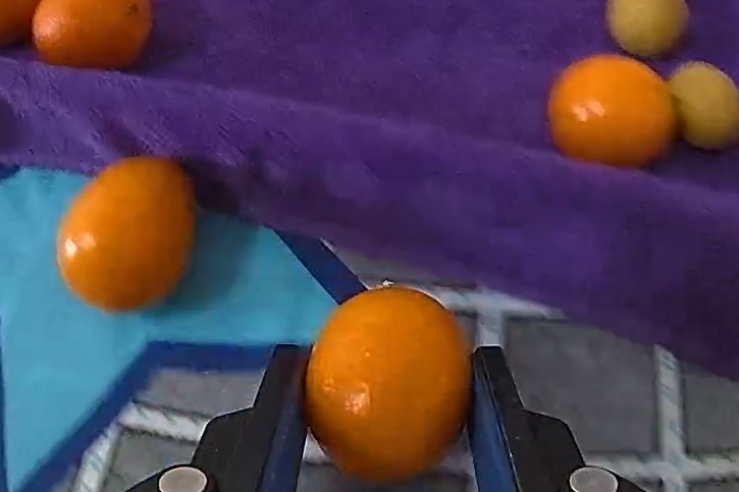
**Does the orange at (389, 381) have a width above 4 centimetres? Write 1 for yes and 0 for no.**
0

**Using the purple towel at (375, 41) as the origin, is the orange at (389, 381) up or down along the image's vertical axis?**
down

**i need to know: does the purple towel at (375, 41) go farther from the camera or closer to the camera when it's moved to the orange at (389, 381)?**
closer

